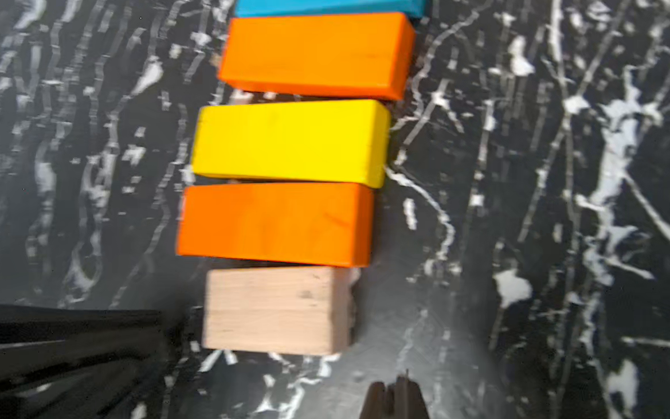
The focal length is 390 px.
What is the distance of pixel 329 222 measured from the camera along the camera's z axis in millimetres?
144

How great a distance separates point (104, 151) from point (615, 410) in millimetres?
271

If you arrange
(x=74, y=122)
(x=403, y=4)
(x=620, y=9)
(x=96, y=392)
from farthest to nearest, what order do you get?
1. (x=74, y=122)
2. (x=96, y=392)
3. (x=403, y=4)
4. (x=620, y=9)

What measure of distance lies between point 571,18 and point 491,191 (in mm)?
64

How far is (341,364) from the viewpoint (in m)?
0.15

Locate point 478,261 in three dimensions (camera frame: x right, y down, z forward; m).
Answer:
(0.050, 0.017, 0.129)

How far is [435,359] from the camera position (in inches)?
5.23

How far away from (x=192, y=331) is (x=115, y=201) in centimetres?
8.9

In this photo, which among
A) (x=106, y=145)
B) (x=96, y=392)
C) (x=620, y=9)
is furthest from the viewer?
(x=106, y=145)

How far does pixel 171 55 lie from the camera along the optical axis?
9.05 inches

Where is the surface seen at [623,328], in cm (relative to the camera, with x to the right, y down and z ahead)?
(8.6, 3.3, 10.4)

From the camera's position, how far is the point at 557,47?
122 millimetres

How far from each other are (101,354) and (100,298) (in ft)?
0.23

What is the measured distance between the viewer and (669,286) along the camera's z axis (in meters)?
0.10

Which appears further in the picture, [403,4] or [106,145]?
[106,145]

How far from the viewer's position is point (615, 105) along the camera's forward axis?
0.364ft

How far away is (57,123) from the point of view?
10.92 inches

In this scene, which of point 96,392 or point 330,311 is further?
point 96,392

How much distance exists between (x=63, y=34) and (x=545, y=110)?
31.9cm

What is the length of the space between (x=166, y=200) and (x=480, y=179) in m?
0.16

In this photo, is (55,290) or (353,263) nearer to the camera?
(353,263)

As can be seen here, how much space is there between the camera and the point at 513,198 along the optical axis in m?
0.12

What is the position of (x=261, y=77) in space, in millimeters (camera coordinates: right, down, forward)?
(-31, -54, 173)
